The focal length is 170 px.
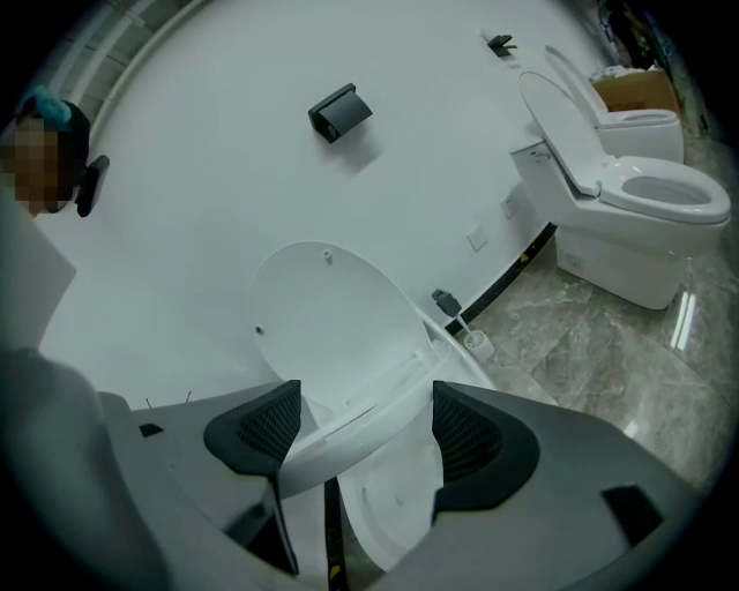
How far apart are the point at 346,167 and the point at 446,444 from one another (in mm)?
693

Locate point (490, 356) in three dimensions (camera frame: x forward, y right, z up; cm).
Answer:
(62.6, 51.6, -25.5)

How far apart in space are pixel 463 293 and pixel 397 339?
0.547 metres

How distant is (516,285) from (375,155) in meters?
0.887

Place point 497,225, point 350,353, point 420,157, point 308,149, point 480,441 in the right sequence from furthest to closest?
point 497,225 > point 420,157 > point 308,149 > point 350,353 > point 480,441

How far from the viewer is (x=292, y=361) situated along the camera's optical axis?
0.395m

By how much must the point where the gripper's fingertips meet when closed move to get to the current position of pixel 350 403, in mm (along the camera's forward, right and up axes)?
(302, -36, -226)

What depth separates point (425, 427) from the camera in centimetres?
36.6

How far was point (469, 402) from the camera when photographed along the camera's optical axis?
58mm

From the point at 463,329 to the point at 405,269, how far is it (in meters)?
0.460

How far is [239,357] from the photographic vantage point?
2.361ft

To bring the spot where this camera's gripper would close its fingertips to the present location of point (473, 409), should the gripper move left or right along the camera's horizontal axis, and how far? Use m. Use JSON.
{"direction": "right", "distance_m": 0.047}

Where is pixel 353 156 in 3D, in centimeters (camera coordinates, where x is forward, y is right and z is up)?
(50.8, -4.6, 47.9)

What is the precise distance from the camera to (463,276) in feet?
2.366

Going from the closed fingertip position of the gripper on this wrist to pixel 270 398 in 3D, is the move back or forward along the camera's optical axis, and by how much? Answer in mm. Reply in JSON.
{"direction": "back", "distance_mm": 44}

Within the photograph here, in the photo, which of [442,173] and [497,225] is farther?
[497,225]

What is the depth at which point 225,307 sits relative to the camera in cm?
63.3

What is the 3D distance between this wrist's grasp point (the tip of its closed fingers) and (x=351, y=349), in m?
0.291

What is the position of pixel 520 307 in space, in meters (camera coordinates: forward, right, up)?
(0.655, 0.705, -0.056)

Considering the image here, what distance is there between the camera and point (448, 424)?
0.220 ft

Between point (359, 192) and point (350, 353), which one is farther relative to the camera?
point (359, 192)

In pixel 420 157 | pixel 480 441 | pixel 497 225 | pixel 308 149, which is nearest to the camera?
pixel 480 441

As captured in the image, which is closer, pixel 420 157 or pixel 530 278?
pixel 420 157

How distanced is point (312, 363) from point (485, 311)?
0.842 m

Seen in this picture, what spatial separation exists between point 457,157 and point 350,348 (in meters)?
0.784

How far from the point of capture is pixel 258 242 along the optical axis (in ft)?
1.867

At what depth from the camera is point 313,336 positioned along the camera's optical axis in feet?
1.259
